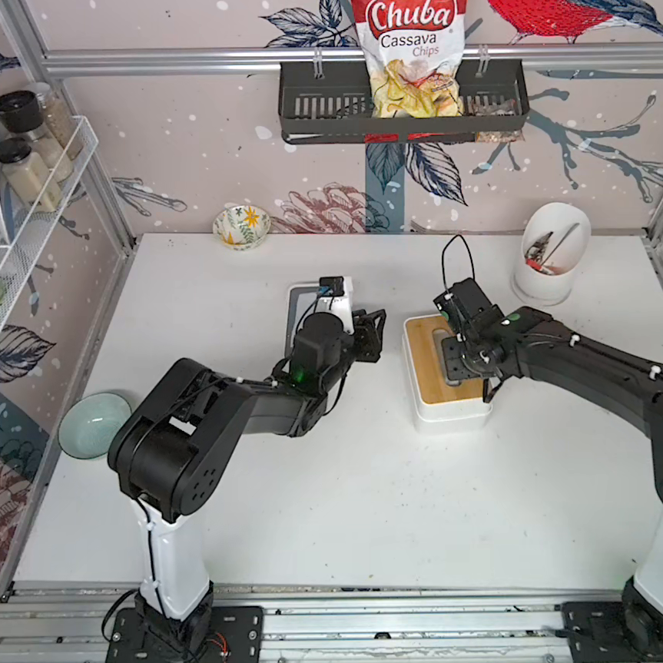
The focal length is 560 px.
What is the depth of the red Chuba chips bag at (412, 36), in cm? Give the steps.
Real size: about 16.1 cm
Edge pixels: (358, 36), (465, 36)
Apparent size = 465 - 358 = 107 px
Depth = focal length * real size / apparent size = 560 * 16.1 / 107 = 84.3 cm
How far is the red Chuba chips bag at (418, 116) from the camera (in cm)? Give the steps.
Real size: about 15.0 cm
Edge pixels: (371, 117), (465, 115)
Apparent size = sqrt((465 - 371)^2 + (117 - 115)^2) = 94 px
Depth = focal length * real size / apparent size = 560 * 15.0 / 94 = 89.4 cm
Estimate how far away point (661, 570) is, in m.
0.61
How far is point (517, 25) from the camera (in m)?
0.94
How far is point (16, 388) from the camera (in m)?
0.90
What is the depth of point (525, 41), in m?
0.97
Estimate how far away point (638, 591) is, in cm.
65.2
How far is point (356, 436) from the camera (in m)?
0.93
